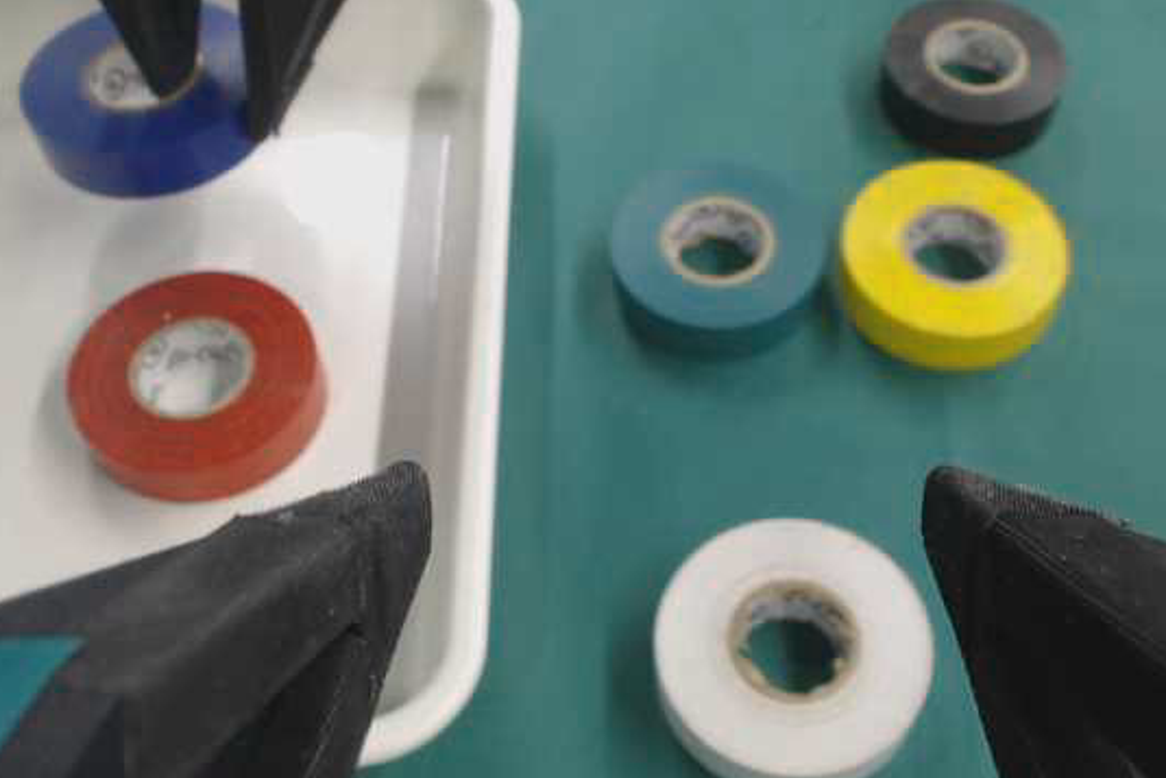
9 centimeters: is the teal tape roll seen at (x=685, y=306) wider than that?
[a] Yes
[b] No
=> [b]
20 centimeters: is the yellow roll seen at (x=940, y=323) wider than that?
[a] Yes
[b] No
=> [b]
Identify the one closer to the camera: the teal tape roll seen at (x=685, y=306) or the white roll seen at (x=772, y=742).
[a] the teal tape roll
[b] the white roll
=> [b]
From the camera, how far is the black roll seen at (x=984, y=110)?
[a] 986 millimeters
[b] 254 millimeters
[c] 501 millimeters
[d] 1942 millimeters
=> [c]
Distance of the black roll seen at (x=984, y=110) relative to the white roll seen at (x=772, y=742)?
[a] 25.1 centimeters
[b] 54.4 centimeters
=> [a]
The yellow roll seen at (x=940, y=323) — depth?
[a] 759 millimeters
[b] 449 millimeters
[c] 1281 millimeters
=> [b]
